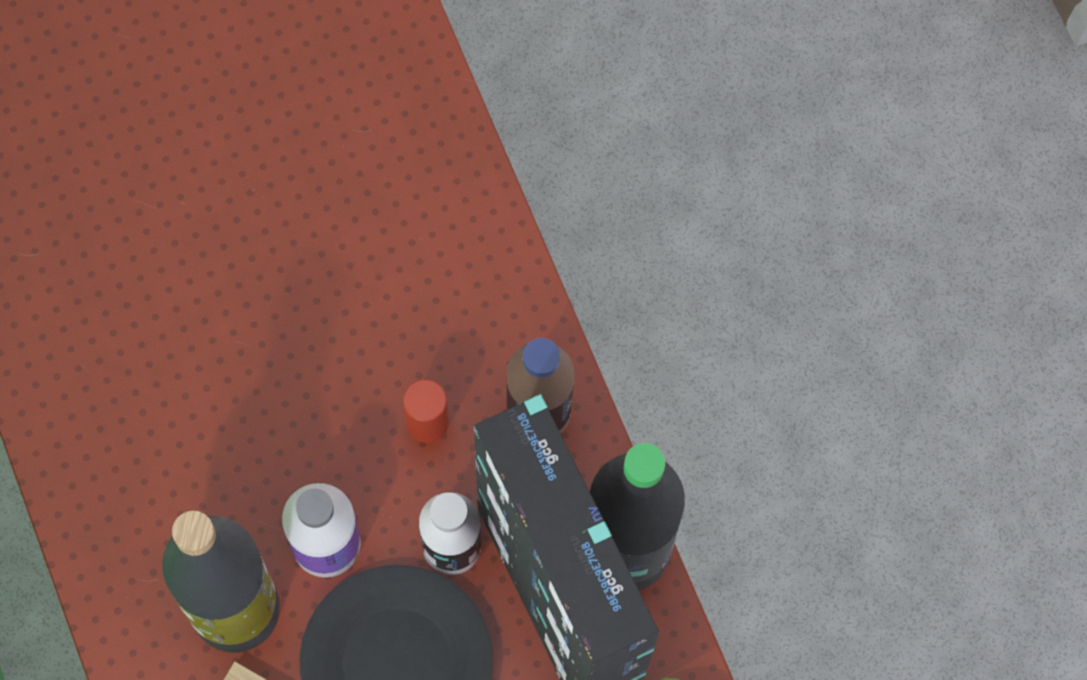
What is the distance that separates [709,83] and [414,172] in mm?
1126

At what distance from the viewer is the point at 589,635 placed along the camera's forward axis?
5.951ft

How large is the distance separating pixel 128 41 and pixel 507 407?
499mm

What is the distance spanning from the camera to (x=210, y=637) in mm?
2036

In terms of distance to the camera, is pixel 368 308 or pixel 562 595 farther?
pixel 368 308

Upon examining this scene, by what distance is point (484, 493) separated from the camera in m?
2.010

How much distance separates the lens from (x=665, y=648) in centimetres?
209.6

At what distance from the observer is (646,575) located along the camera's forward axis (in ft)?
6.732

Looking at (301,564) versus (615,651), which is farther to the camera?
(301,564)

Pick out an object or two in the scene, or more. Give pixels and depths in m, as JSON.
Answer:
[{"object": "bottle", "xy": [450, 533], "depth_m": 2.007}]

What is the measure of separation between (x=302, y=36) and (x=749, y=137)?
1113 mm

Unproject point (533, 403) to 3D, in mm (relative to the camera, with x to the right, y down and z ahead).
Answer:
(-7, 48, 1866)

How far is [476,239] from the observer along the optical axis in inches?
86.74

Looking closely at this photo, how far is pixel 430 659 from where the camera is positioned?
208.7 centimetres

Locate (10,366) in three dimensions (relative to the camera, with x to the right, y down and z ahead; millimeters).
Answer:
(-469, 24, 2162)

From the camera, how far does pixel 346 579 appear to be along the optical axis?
2.092m

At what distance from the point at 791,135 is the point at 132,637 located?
1.447m

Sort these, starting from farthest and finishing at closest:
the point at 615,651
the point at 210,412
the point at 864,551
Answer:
the point at 864,551, the point at 210,412, the point at 615,651
